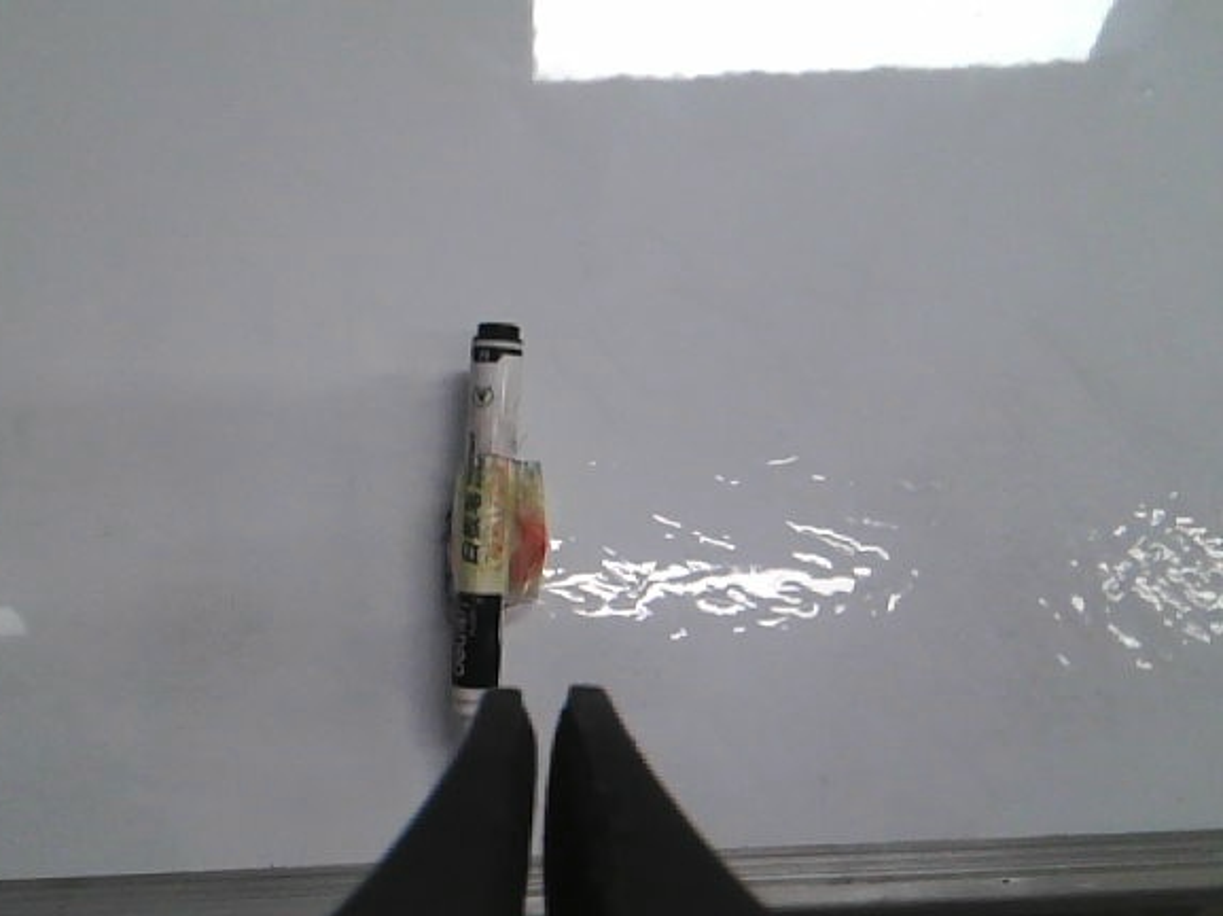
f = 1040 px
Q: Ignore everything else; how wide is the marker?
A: 16 mm
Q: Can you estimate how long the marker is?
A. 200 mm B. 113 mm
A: B
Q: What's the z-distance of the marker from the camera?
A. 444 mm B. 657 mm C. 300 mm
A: C
